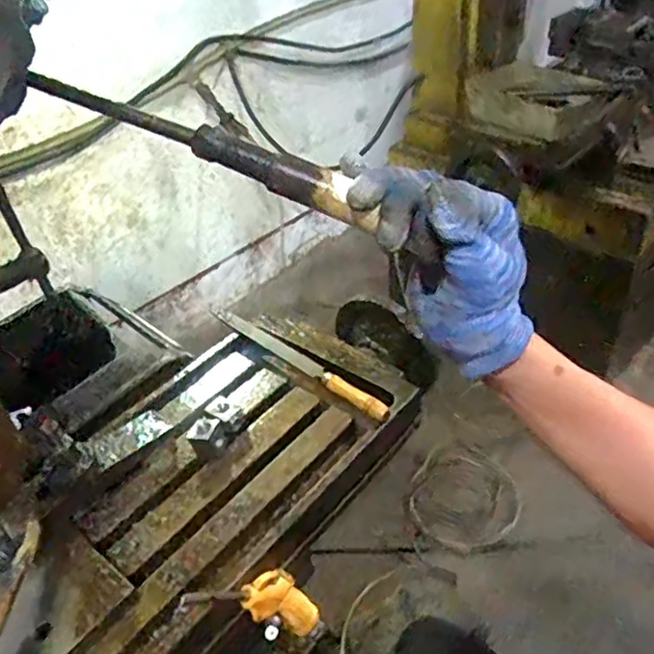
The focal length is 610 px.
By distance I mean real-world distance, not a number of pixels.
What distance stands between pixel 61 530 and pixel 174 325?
1.607 m

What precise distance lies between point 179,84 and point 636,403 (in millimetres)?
1751

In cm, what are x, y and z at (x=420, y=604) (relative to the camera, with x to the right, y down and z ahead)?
(18.5, 55.0, 121.6)

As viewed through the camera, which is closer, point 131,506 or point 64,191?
point 131,506

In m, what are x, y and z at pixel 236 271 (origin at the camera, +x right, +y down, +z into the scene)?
(-0.340, -0.209, 2.312)

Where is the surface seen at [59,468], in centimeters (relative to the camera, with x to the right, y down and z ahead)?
(-24.0, 12.7, 54.9)

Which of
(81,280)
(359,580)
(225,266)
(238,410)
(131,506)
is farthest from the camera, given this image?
(225,266)

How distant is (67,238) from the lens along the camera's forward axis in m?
1.743

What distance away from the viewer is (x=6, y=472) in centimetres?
51.9

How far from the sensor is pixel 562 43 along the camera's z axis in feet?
4.564

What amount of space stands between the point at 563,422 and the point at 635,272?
1.228 m

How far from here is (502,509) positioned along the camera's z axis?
1485 millimetres

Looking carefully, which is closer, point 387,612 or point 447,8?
point 387,612

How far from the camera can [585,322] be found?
5.072 ft

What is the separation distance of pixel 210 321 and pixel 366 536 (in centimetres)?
99.7

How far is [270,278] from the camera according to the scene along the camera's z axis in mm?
2334

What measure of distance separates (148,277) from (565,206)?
1.241 meters

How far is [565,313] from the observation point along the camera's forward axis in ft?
5.004

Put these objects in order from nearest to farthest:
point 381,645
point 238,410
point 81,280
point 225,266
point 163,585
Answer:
point 163,585, point 238,410, point 381,645, point 81,280, point 225,266

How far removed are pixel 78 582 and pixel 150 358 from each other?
0.262m

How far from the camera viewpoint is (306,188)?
0.356m

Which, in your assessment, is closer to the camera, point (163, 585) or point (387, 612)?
point (163, 585)

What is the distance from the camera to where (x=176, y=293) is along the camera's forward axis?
2098mm
